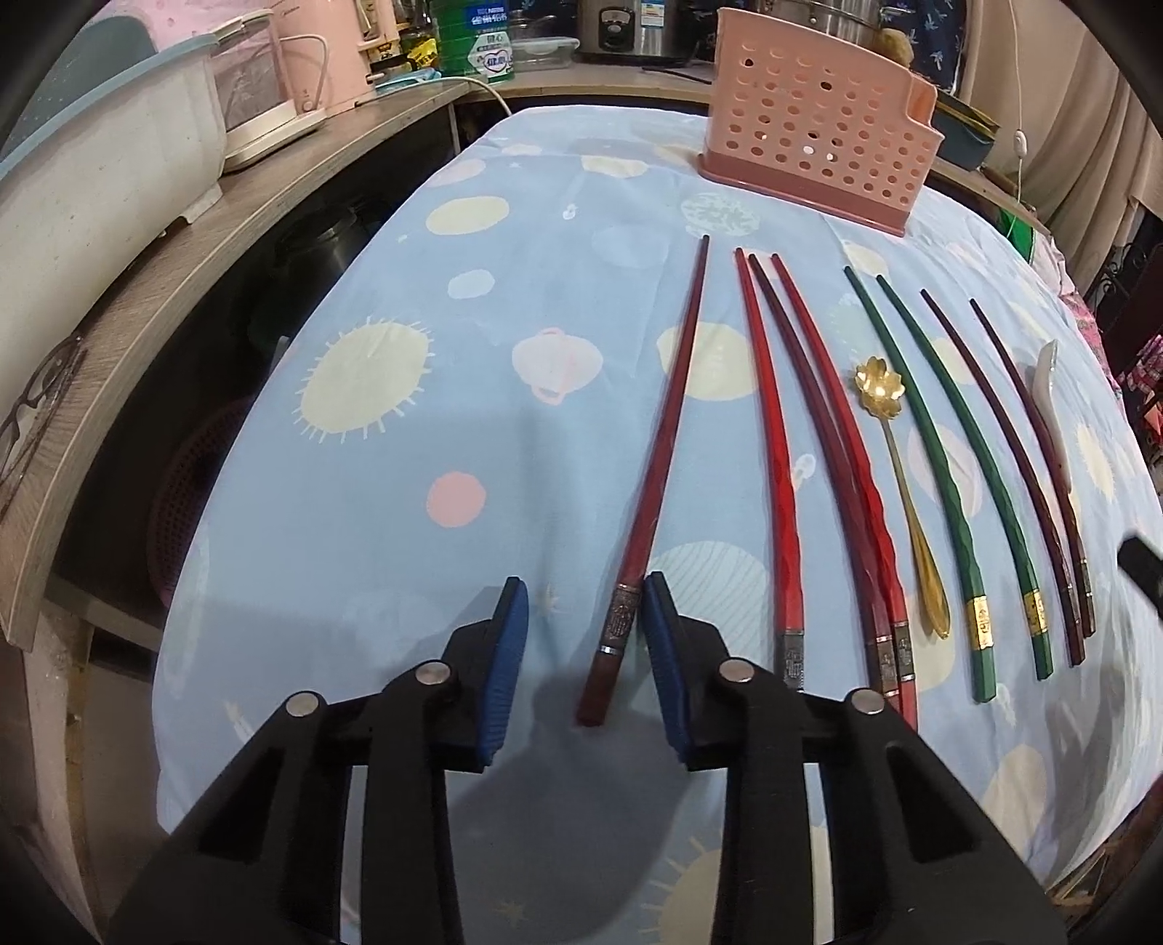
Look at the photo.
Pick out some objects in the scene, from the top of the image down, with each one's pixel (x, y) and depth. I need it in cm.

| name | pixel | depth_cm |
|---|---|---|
| gold flower spoon | [881, 390] | 15.9 |
| dark red chopstick | [788, 616] | 11.8 |
| dark red chopstick | [881, 656] | 10.9 |
| dark red chopstick | [594, 701] | 11.1 |

